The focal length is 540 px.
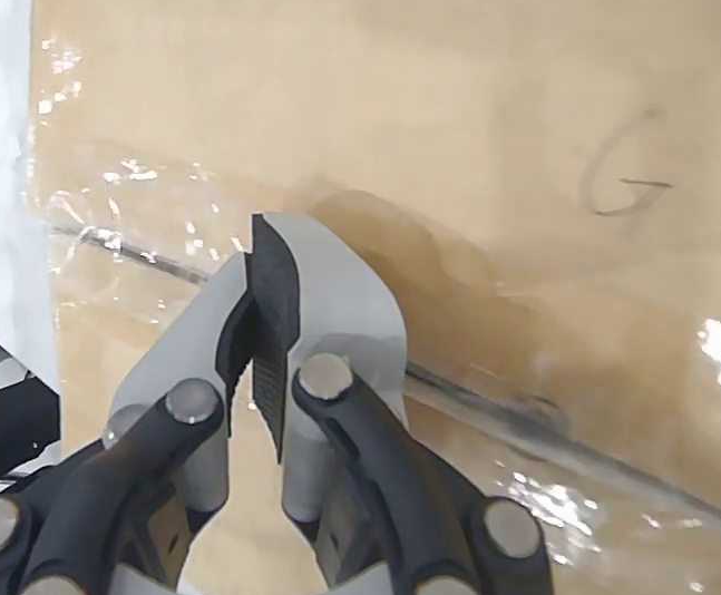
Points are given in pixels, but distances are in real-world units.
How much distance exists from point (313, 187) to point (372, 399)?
7.3 cm

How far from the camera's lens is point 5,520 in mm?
66

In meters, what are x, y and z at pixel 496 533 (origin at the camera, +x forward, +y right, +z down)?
(0.076, 0.016, 0.031)

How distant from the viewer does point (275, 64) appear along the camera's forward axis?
0.465ft

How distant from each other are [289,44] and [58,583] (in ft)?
0.425

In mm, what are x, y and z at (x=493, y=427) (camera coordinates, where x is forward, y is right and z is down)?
(145, 31, 34)

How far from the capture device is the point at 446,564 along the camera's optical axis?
0.069 m

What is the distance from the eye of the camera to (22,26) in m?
0.375

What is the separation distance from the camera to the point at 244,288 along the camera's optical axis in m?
0.112

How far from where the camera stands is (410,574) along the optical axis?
0.221 feet

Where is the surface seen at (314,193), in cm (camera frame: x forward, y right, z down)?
(14.4, -1.4, -2.4)

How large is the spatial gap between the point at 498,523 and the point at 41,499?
0.062 meters

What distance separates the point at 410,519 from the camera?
2.85 inches

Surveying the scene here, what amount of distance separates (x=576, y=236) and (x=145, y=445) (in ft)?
0.341

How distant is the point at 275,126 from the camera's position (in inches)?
5.70

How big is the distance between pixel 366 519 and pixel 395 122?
9.5cm

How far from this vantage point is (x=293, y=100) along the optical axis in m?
0.142
